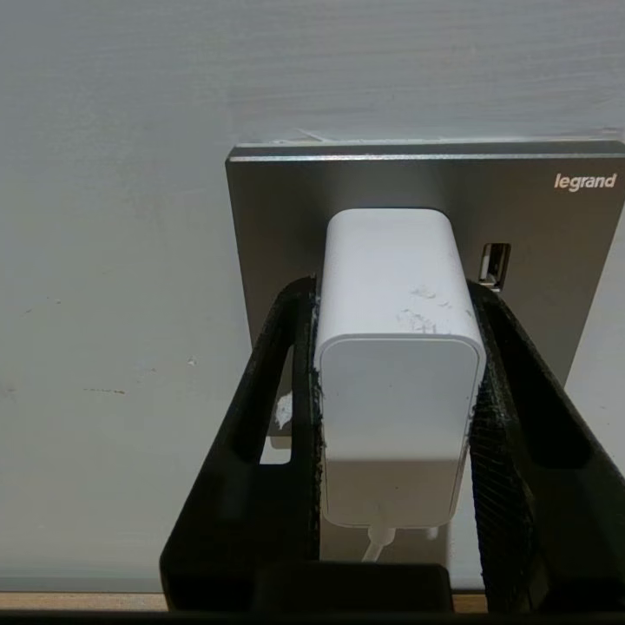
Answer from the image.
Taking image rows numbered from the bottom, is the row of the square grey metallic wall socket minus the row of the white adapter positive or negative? positive
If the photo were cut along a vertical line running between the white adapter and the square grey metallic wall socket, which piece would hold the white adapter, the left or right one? left
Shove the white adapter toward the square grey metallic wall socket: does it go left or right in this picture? right
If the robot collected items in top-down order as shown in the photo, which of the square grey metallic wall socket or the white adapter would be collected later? the white adapter
